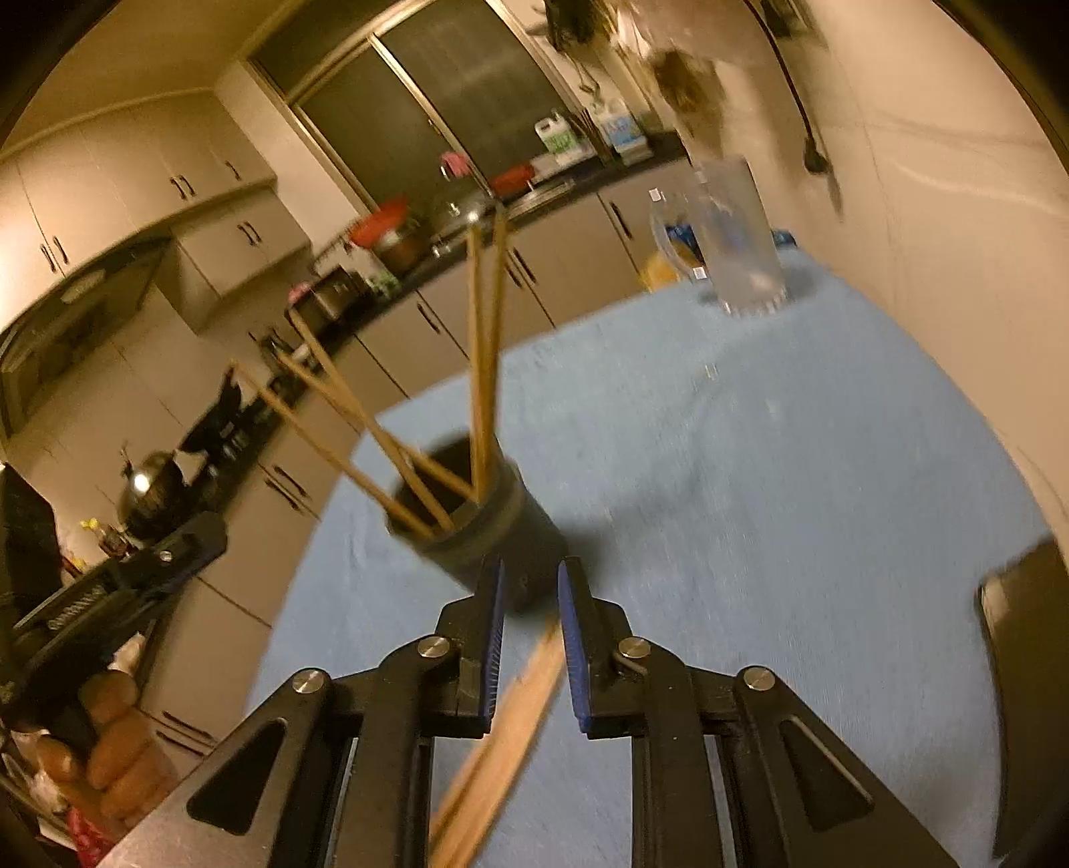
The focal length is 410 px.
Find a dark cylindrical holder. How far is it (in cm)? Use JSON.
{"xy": [510, 529], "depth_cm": 23.5}
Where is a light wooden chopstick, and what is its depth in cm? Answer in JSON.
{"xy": [421, 459], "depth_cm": 24.9}
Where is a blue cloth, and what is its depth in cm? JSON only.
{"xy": [785, 493], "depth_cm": 22.8}
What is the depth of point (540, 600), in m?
0.27
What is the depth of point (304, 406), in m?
1.25
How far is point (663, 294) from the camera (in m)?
0.48
